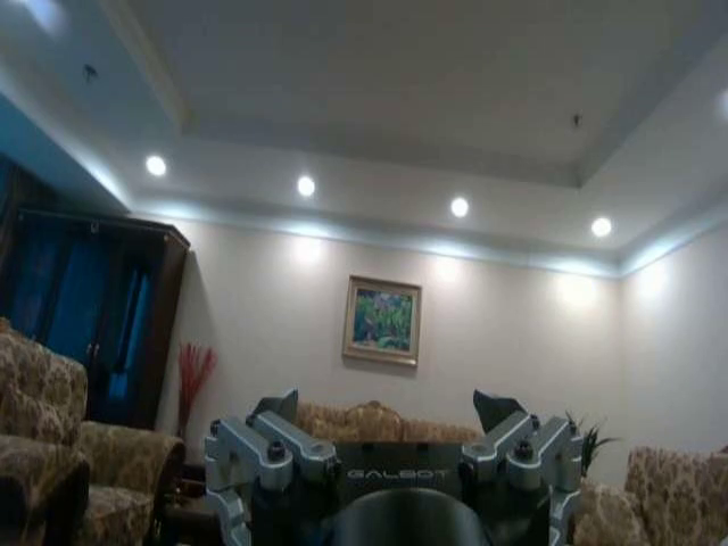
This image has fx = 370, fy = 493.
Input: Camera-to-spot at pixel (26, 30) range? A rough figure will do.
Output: 8 feet
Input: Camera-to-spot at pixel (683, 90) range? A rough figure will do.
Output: 7 feet
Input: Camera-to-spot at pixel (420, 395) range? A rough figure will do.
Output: 12 feet
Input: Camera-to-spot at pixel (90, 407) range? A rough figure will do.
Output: 11 feet
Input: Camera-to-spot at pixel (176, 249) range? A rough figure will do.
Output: 13 feet
